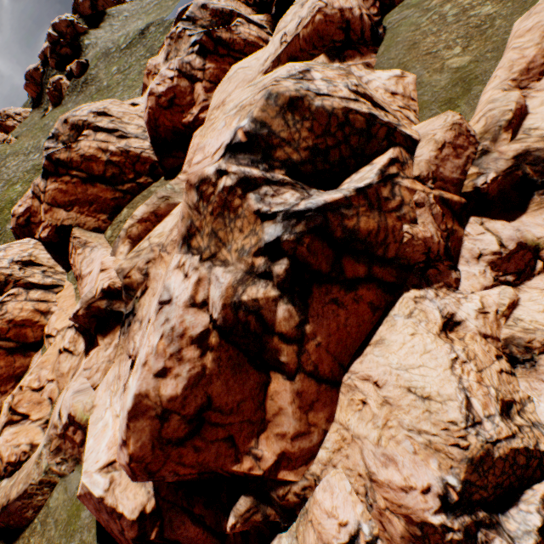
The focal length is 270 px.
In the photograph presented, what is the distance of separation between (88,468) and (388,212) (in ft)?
47.9

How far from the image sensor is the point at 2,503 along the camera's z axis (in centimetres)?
1438

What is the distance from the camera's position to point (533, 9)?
33.7 ft

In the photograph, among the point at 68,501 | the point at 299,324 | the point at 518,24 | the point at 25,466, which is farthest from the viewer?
the point at 25,466

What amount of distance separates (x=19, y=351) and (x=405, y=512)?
26.8m

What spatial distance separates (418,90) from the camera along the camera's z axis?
14195mm

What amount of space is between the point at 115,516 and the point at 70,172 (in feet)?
87.9

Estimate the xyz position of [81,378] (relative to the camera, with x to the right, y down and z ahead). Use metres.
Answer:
(-10.93, 6.11, 15.59)

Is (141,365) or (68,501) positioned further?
(68,501)

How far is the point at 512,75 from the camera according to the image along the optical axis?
33.2 feet

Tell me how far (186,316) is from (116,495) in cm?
777

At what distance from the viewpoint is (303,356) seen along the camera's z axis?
25.2 ft

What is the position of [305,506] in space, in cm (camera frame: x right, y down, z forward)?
(94, 652, 758)

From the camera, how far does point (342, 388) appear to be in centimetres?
777

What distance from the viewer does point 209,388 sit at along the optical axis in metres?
7.96

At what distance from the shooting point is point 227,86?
828 inches

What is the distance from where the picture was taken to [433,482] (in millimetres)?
5488

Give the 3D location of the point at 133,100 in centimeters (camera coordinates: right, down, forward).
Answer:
(-1637, -2017, 3203)

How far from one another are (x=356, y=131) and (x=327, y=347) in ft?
23.4

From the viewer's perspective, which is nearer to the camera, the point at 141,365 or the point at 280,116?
the point at 141,365

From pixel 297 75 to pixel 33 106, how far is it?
285ft

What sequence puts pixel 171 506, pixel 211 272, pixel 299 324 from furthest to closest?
1. pixel 171 506
2. pixel 211 272
3. pixel 299 324

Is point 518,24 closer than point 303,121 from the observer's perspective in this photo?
No
